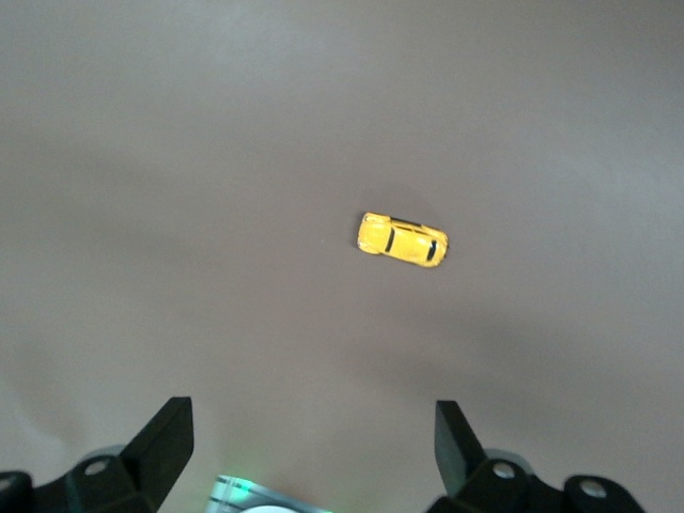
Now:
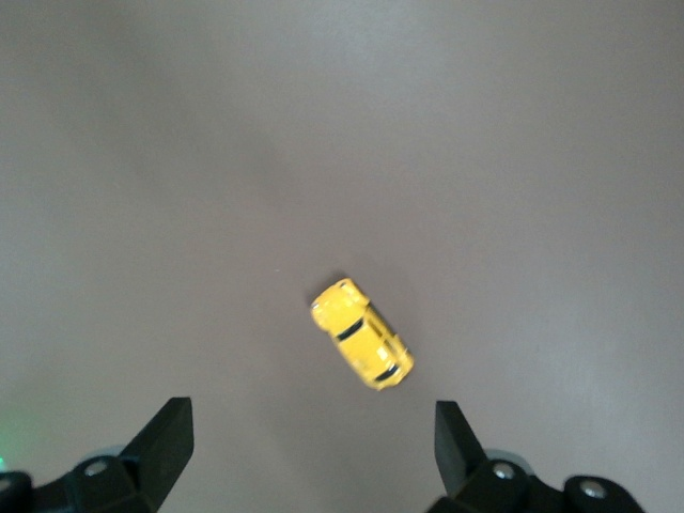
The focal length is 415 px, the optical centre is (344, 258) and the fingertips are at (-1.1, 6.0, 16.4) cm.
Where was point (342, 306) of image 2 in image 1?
[376, 230]
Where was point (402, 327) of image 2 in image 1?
[422, 218]
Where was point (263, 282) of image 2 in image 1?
[319, 254]
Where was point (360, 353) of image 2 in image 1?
[406, 249]
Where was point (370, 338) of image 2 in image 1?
[405, 236]
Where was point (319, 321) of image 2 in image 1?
[368, 251]
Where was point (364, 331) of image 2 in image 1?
[399, 234]
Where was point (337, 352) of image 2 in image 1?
[392, 259]
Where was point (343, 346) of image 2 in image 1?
[393, 253]
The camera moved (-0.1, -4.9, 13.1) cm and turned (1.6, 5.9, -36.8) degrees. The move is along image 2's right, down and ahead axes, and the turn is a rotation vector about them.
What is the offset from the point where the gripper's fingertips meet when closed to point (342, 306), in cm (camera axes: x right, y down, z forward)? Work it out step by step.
Match in image 1: (376, 230)
Lens distortion: small
Without the rotation = (376, 230) rotated by (-1.6, -5.9, 36.8) degrees = (343, 252)
Disparity in y = 252 − 306 = -54 px
Pixels from centre = 252 − 258 = -6 px
Depth = (focal length × move down − pixels from centre × move ahead) ÷ disparity = (415 × (-4.9) − (-6) × 13.1) ÷ (-54) = (-2033.5 − (-78.6)) ÷ (-54) = -1954.9 ÷ (-54) = 36.2 cm
Right of the camera = (x − centre x) × depth ÷ focal length = (342 − 344) × 36.2 ÷ 415 = -0.2 cm
Down from the camera = (y − centre y) × depth ÷ focal length = (306 − 258) × 36.2 ÷ 415 = 4.2 cm
Offset = (right, down, depth) − fingertips = (-0.2, 4.2, 36.2) − (-1.1, 6.0, 16.4) = (0.9, -1.8, 19.8) cm
Is that point where the fingertips would close? no
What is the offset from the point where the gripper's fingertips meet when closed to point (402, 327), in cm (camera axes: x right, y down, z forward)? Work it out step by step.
Match in image 1: (422, 218)
Lens distortion: small
Without the rotation = (422, 218) rotated by (-1.6, -5.9, 36.8) degrees = (386, 270)
Disparity in y = 270 − 327 = -57 px
Pixels from centre = 270 − 258 = 12 px
Depth = (focal length × move down − pixels from centre × move ahead) ÷ disparity = (415 × (-4.9) − 12 × 13.1) ÷ (-57) = (-2033.5 − 157.2) ÷ (-57) = -2190.7 ÷ (-57) = 38.4 cm
Right of the camera = (x − centre x) × depth ÷ focal length = (402 − 344) × 38.4 ÷ 415 = 5.4 cm
Down from the camera = (y − centre y) × depth ÷ focal length = (327 − 258) × 38.4 ÷ 415 = 6.4 cm
Offset = (right, down, depth) − fingertips = (5.4, 6.4, 38.4) − (-1.1, 6.0, 16.4) = (6.5, 0.4, 22.0) cm
Is that point where the fingertips would close? no
